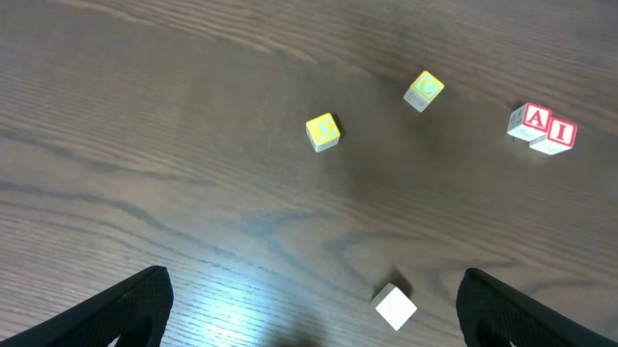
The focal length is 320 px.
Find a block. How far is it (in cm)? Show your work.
Location: (391, 303)
Opposite edges: (383, 316), (404, 295)
Size in pixels = √((404 − 383)² + (316 − 295)²) = 30 px
Actual size ≈ 3.0 cm
Distance from the camera = focal length × actual size ÷ size in pixels = 320 × 3.0 ÷ 30 = 32.0 cm
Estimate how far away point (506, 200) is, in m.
0.363
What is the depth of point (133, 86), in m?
0.388
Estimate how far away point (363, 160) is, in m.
0.371
